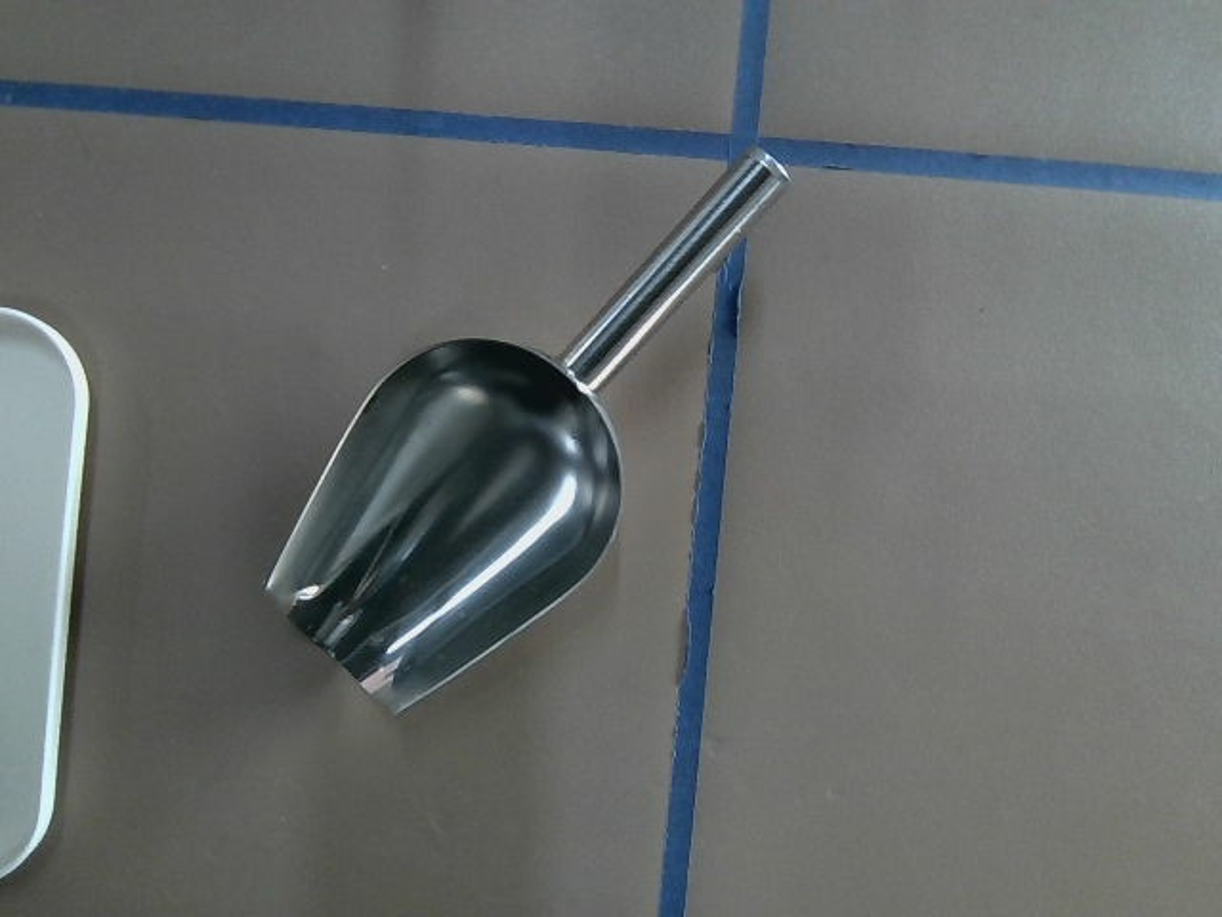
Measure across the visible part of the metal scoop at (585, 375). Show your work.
Actual size ≈ 23.6 cm
Edge pixels: (316, 645), (785, 176)
Apparent size = √((785 - 316)² + (645 - 176)²) = 663 px
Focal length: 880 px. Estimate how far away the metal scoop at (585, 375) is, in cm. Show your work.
Depth = focal length × actual size / apparent size = 880 × 23.6 / 663 = 31.3 cm
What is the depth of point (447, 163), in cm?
34.0
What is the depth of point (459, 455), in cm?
31.1
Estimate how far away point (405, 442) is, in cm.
31.1
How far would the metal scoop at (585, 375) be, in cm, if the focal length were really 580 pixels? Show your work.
Depth = focal length × actual size / apparent size = 580 × 23.6 / 663 = 20.6 cm
